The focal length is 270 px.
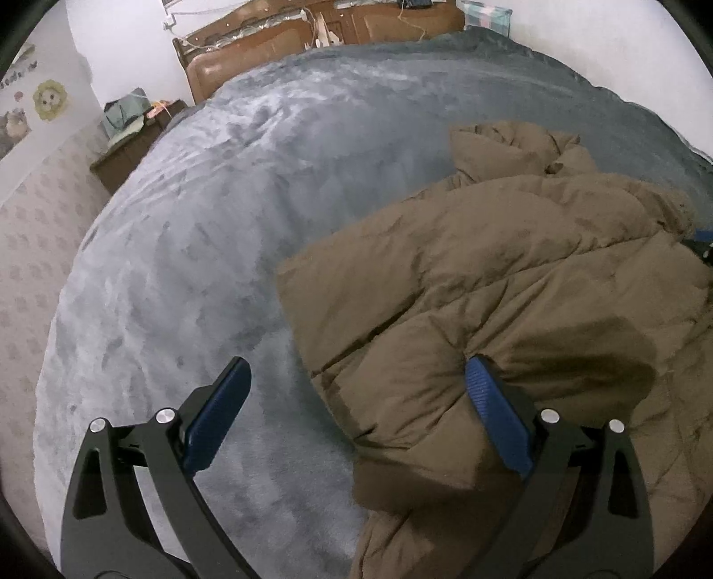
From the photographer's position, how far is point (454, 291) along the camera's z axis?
152mm

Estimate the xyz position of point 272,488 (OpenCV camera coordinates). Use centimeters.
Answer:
(-6.1, 14.6, 15.4)

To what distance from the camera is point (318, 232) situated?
292 millimetres

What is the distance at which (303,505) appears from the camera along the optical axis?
144 mm

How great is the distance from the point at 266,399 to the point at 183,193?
0.419 meters

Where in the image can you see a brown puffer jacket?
(512, 284)

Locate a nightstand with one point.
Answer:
(129,146)

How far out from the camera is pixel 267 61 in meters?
1.067

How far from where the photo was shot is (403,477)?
116 mm

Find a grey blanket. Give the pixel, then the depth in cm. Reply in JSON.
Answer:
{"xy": [214, 232], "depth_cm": 32.8}

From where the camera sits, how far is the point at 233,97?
858 millimetres

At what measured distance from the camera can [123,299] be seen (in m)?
0.290

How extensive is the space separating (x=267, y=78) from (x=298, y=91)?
368 mm

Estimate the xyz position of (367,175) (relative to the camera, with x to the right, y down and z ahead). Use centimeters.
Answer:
(1.5, -14.7, 34.3)

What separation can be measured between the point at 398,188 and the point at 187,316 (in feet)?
0.931

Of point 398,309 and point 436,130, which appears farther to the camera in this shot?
point 436,130

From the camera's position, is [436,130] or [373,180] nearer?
[373,180]

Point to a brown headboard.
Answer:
[312, 35]

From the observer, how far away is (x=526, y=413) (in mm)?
67

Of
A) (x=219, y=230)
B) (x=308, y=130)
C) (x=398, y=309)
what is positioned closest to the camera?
(x=398, y=309)

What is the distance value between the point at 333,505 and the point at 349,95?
2.614 ft
